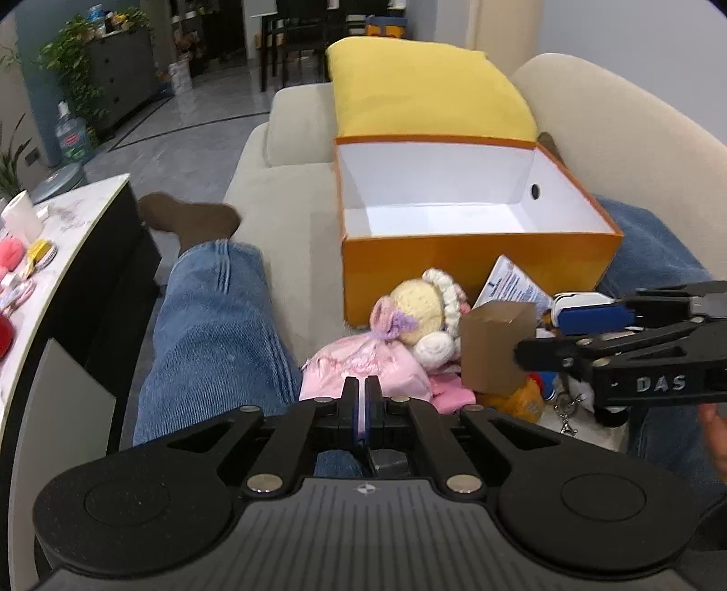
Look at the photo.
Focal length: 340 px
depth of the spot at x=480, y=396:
0.252 metres
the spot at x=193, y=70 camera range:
3.044 metres
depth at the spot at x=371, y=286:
0.302 metres
